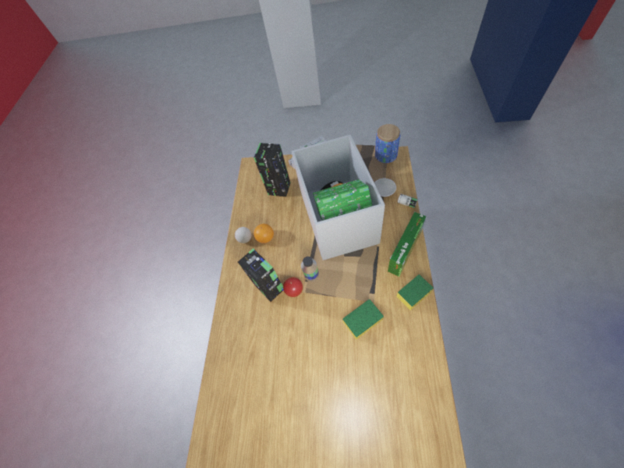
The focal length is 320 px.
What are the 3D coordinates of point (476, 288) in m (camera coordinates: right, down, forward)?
(0.896, 0.299, 1.737)

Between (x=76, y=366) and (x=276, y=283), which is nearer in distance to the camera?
(x=276, y=283)

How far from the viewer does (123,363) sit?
69.36 inches

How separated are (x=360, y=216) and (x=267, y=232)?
0.344m

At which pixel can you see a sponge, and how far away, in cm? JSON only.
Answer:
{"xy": [414, 292], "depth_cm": 93.8}

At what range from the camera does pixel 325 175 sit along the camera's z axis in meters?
1.163

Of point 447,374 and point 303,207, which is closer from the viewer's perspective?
point 447,374

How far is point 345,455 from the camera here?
78.7 cm

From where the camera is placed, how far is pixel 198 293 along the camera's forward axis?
1.922 meters

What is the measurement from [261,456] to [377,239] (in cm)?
68.4

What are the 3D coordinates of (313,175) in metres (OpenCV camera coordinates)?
(0.004, -0.211, 1.146)

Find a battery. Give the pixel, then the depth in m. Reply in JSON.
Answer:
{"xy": [407, 200], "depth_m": 1.112}

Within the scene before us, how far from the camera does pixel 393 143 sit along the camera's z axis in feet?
3.791

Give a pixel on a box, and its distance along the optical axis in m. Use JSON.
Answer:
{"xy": [342, 200], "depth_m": 0.899}

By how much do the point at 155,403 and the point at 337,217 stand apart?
146.8cm

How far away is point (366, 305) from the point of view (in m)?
0.943

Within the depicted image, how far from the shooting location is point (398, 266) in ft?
3.119

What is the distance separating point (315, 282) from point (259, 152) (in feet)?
1.546

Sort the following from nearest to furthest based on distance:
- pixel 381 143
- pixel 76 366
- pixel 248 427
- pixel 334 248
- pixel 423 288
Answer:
pixel 248 427, pixel 423 288, pixel 334 248, pixel 381 143, pixel 76 366

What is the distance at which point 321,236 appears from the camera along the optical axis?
3.078 ft
